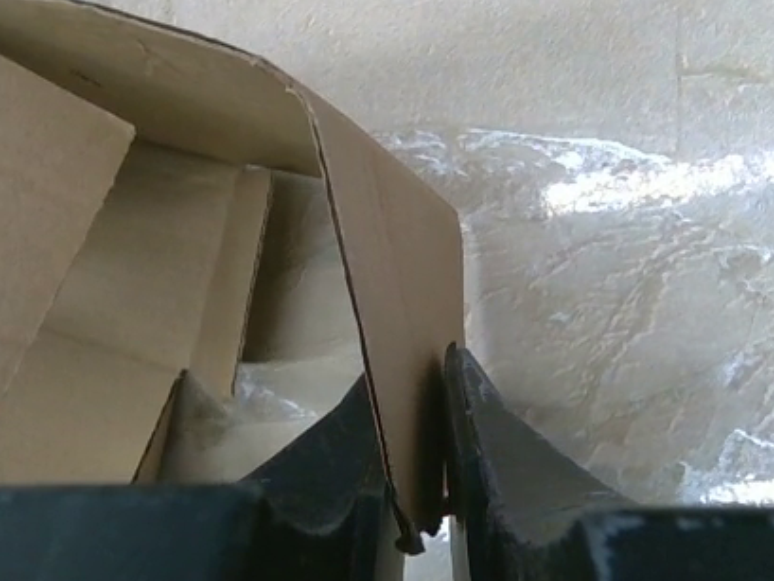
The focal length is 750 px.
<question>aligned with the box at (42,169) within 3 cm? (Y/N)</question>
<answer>N</answer>
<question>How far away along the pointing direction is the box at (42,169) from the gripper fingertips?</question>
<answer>About 0.007 m.</answer>
